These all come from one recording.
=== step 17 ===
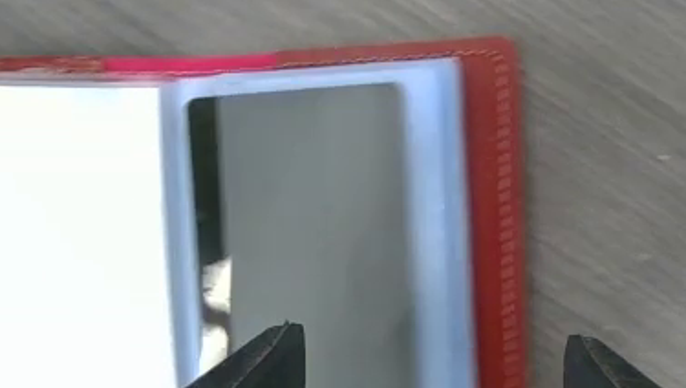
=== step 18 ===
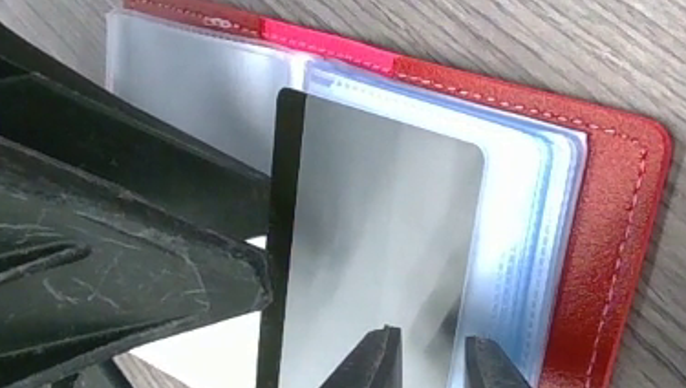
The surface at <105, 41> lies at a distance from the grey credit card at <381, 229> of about 12.4 cm.
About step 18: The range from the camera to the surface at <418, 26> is 16.2 cm.
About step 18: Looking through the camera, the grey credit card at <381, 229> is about 16.3 cm away.
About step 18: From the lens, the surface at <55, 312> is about 16.4 cm away.
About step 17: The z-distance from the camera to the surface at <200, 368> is 19.2 cm.
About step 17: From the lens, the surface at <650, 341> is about 17.9 cm away.
